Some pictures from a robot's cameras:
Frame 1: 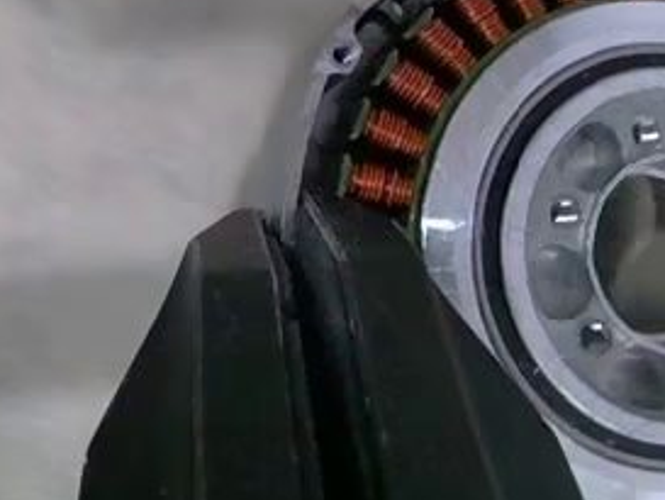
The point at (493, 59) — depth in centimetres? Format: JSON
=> {"value_cm": 11.4}
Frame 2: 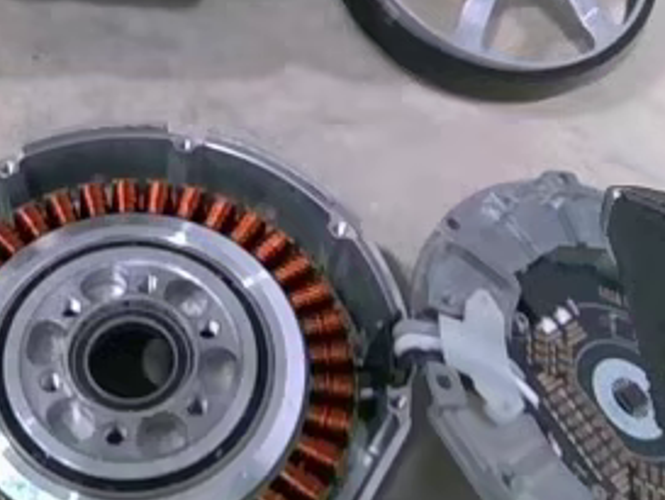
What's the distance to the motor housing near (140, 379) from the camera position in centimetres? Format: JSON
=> {"value_cm": 16.6}
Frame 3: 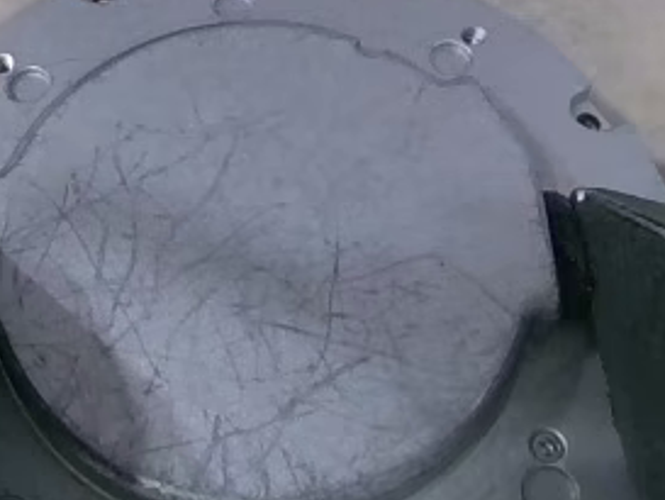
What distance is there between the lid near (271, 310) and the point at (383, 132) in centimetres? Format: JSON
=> {"value_cm": 2.4}
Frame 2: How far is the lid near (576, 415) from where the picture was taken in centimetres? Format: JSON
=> {"value_cm": 17.8}
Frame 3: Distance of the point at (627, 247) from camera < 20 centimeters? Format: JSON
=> {"value": true}
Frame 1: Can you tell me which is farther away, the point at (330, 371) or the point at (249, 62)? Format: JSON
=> {"value": "point at (249, 62)"}
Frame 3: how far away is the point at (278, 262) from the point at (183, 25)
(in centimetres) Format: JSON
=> {"value_cm": 3.4}
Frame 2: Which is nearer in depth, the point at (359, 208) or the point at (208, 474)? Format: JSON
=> {"value": "point at (208, 474)"}
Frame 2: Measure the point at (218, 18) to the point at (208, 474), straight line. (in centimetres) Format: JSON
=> {"value_cm": 13.6}
